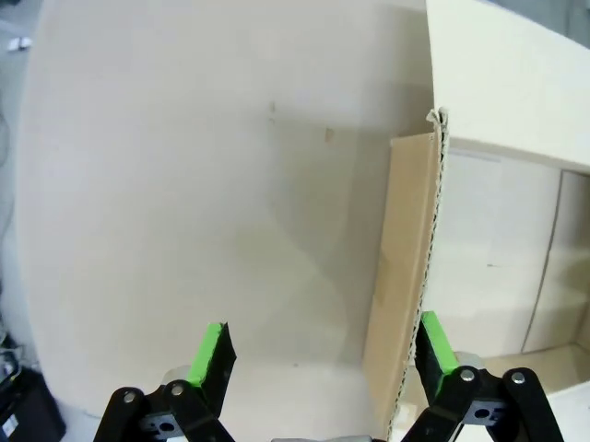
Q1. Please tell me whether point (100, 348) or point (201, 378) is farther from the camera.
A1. For point (100, 348) versus point (201, 378), the deeper object is point (100, 348).

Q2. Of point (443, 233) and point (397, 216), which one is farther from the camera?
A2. Between point (397, 216) and point (443, 233), the object deeper in the scene is point (443, 233).

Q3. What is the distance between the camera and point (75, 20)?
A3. Measured from the camera, point (75, 20) is 0.272 m away.

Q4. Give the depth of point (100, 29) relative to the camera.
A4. From where the picture was taken, point (100, 29) is about 0.276 m away.

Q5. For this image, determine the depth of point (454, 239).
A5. Point (454, 239) is at a depth of 0.323 m.

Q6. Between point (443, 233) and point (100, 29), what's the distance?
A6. In the real scene, point (443, 233) and point (100, 29) are separated by 0.430 m, point to point.

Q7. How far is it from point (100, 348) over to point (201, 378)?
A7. The distance of point (100, 348) from point (201, 378) is about 0.342 m.

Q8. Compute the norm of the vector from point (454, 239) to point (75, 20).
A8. Straight-line distance, point (454, 239) to point (75, 20): 0.492 m.

